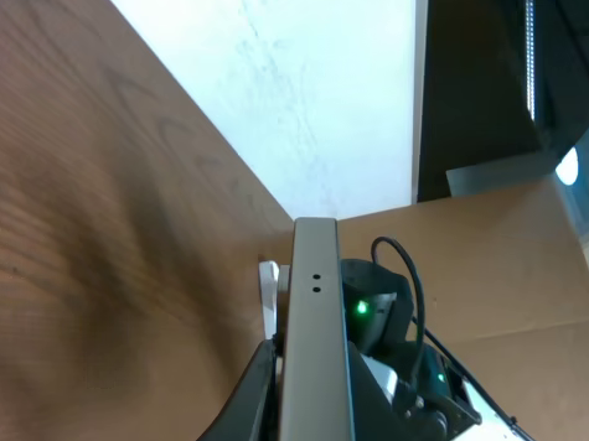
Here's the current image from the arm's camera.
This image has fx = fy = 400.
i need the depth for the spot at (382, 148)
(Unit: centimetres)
88.4 centimetres
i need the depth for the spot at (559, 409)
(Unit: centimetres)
87.9 centimetres
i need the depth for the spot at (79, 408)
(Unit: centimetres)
32.1 centimetres
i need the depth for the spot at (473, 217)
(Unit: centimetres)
112.7 centimetres
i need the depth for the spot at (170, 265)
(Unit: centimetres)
49.4 centimetres
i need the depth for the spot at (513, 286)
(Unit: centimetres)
102.1 centimetres
